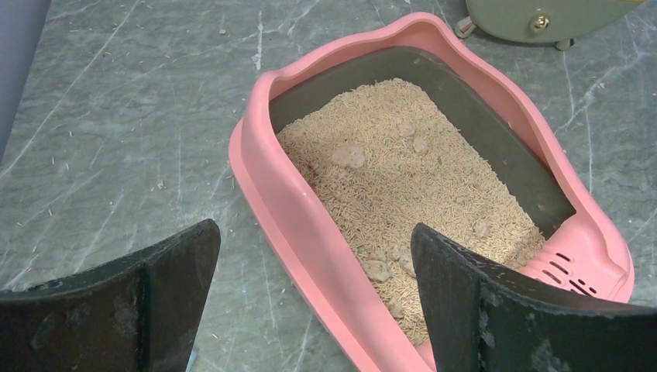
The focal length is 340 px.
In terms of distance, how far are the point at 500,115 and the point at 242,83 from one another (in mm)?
305

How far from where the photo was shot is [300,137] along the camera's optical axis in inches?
14.90

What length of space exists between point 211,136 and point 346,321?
260 millimetres

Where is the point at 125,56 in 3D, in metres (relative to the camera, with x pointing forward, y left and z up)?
(0.424, 0.259, 0.169)

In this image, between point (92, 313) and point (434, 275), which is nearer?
point (92, 313)

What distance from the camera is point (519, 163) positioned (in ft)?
1.155

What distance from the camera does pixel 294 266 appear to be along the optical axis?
27.8 centimetres

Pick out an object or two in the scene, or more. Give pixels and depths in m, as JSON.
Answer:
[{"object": "grey marbled table", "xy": [116, 116], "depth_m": 0.391}]

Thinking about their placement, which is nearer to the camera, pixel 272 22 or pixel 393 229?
pixel 393 229

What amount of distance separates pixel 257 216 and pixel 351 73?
196 mm

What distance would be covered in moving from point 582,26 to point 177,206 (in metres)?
0.553

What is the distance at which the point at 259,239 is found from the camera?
35.1cm

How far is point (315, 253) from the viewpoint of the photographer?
0.837 ft

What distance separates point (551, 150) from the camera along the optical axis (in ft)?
1.006

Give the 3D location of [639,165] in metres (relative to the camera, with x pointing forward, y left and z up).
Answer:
(0.427, -0.403, 0.029)

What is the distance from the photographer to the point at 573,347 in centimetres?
5.3

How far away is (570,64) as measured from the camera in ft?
1.585
